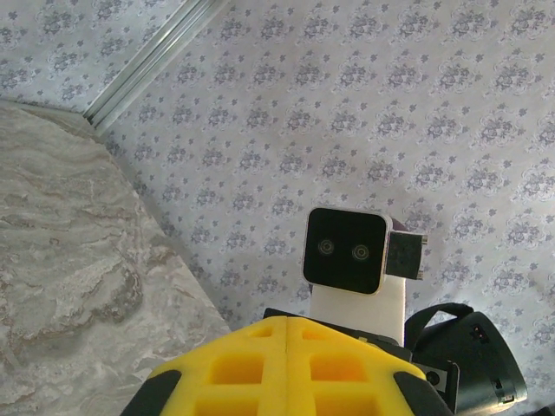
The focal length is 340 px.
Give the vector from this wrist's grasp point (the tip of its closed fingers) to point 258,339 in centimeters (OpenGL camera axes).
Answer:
(-0.6, 0.5, 1.6)

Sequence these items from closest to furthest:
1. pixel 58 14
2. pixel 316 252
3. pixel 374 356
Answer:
pixel 374 356, pixel 316 252, pixel 58 14

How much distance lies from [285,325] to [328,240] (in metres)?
0.07

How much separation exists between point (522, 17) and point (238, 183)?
553 mm

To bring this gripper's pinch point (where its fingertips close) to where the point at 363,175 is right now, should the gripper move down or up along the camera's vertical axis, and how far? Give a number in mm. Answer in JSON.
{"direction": "up", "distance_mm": 95}

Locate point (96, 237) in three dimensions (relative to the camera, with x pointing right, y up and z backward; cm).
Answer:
(-29.9, -4.8, -56.5)

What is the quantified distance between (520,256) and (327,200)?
1.139 ft

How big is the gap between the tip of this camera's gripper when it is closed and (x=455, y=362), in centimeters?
14.0

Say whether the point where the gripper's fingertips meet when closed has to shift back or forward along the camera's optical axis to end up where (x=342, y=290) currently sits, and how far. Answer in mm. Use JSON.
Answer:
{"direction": "forward", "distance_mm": 73}

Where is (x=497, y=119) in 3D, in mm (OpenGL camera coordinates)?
(375, 150, -570)

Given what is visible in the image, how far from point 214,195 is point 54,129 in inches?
12.54

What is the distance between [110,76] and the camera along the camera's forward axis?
0.68 metres

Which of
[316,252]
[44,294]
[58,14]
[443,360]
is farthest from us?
[58,14]

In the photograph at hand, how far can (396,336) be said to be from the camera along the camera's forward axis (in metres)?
0.17

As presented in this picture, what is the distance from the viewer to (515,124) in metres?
0.56

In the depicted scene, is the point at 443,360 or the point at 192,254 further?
the point at 192,254

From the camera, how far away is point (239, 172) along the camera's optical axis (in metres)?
0.67

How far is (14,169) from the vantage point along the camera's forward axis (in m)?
0.51

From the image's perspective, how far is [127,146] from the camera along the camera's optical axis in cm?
72.2

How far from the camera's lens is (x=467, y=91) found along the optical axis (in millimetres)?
574

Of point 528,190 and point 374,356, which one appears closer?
point 374,356

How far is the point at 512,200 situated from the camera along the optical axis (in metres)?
0.58

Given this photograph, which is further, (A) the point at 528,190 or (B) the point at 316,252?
(A) the point at 528,190

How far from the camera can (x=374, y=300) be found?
6.62 inches

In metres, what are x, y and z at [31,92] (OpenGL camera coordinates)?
(-0.432, 0.205, -0.595)

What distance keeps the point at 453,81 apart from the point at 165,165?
563 millimetres

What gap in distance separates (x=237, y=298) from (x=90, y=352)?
30.3 centimetres
